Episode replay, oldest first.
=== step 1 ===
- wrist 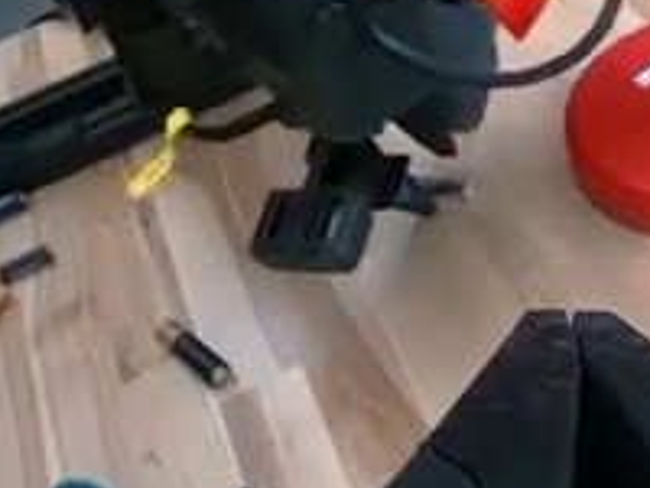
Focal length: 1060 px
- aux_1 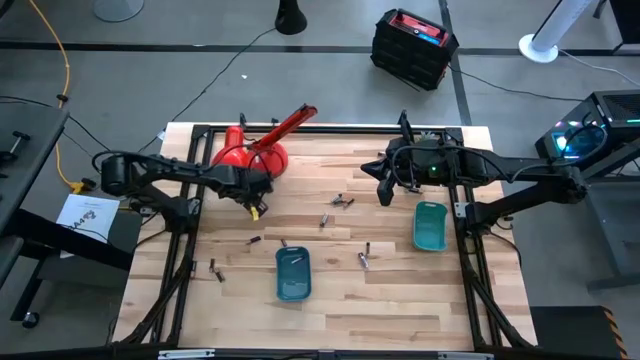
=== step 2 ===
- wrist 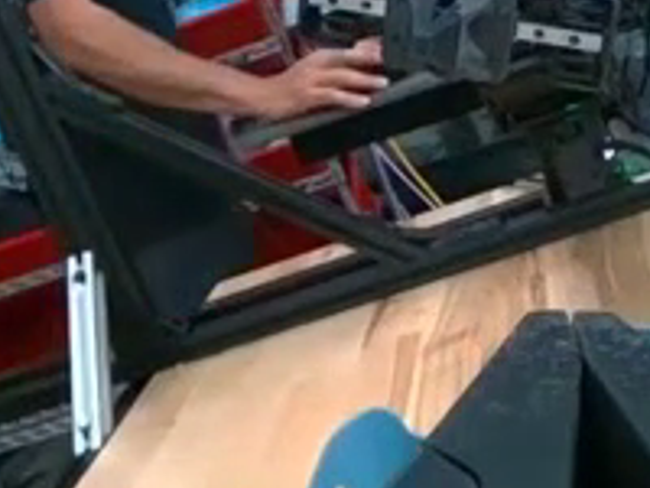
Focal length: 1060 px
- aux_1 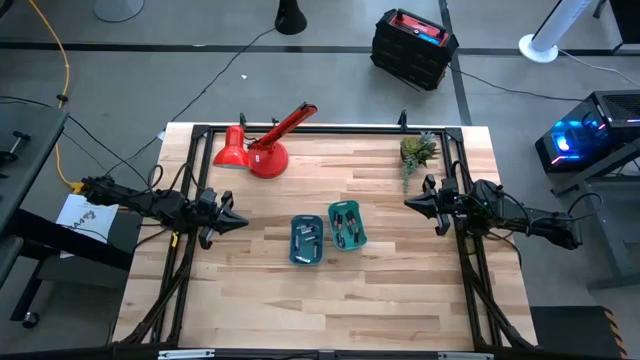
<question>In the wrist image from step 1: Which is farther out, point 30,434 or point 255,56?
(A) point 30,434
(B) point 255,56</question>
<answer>A</answer>
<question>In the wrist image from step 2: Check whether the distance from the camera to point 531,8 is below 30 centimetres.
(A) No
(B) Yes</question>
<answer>A</answer>
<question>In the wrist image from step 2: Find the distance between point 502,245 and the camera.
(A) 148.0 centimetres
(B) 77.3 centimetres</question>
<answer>B</answer>
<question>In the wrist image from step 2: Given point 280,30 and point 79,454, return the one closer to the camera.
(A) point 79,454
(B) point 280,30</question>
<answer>A</answer>
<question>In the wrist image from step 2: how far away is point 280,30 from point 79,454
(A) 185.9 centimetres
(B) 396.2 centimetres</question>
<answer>A</answer>
